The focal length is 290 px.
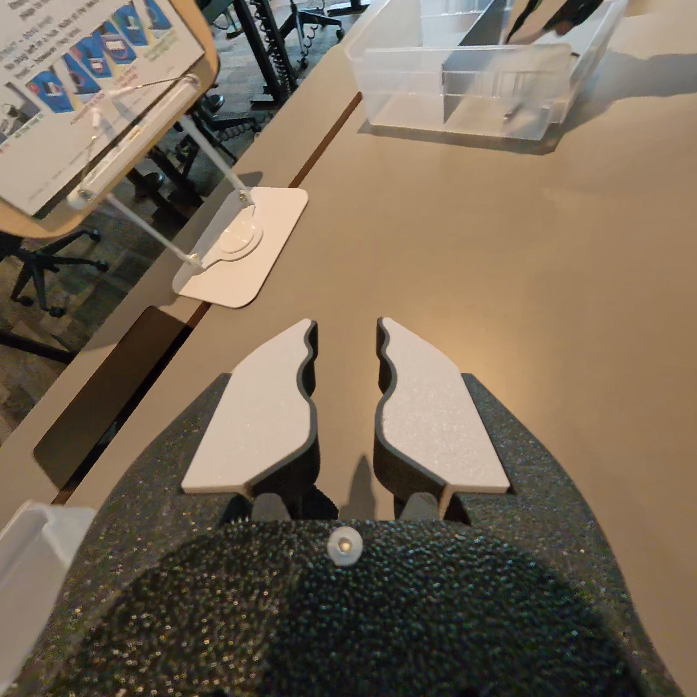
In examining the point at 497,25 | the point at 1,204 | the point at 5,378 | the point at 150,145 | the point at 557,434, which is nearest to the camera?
the point at 557,434

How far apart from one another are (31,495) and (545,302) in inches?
25.80

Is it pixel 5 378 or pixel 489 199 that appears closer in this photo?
pixel 489 199

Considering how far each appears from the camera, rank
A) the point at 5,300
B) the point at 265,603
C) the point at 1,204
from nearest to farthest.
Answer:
the point at 265,603, the point at 1,204, the point at 5,300

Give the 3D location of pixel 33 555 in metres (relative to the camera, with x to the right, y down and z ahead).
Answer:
(-0.282, 0.185, 0.262)

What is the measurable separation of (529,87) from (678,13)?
306 mm

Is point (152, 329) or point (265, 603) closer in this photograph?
point (265, 603)

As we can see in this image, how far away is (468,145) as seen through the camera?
41.3cm

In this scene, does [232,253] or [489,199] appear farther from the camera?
[232,253]

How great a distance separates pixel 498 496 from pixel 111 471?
17.81 inches

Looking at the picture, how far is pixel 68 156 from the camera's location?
306mm

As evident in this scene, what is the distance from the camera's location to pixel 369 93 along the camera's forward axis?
0.44m

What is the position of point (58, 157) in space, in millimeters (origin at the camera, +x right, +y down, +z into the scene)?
(-299, -198, 303)

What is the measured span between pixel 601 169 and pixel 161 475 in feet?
1.61

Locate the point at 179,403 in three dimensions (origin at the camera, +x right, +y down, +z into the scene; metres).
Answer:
(-0.214, 0.070, 0.370)

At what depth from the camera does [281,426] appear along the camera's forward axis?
7.5 centimetres

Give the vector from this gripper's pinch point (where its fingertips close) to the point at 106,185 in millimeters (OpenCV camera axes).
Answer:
(-265, -167, 178)

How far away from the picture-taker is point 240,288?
418 millimetres

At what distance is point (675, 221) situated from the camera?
29.3cm

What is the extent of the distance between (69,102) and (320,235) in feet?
0.94

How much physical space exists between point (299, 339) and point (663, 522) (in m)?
0.29

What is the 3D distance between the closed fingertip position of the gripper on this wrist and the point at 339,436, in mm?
187

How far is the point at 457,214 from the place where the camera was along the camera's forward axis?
0.37 m

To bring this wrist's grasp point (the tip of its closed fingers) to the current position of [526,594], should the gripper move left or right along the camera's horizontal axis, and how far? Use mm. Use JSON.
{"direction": "right", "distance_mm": 27}

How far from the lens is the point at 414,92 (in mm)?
406

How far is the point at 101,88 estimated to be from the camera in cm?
31.2

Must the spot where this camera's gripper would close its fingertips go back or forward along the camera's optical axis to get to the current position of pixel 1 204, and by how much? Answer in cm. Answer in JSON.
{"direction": "forward", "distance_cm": 14.3}
